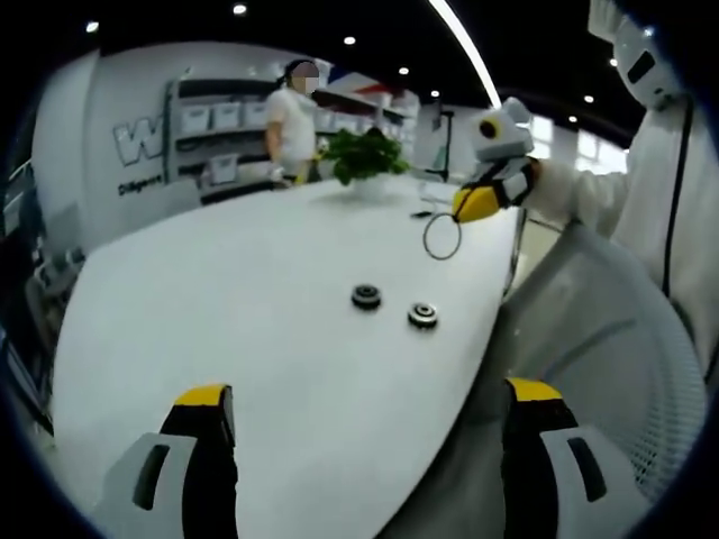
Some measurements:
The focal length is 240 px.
Which of the two, pixel (424,140) or pixel (288,218), is further from the camera? Format: JSON
Answer: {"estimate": "pixel (424,140)"}
Which of the two, pixel (484,436) or pixel (358,128), is further from the camera? Format: JSON
Answer: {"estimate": "pixel (358,128)"}
Which of the two, pixel (356,385) or pixel (310,142), is further from the camera? Format: JSON
Answer: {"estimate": "pixel (310,142)"}
What distance separates pixel (502,273) from the camera, in cm? Roughly is fine. Format: JSON
Answer: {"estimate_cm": 46}
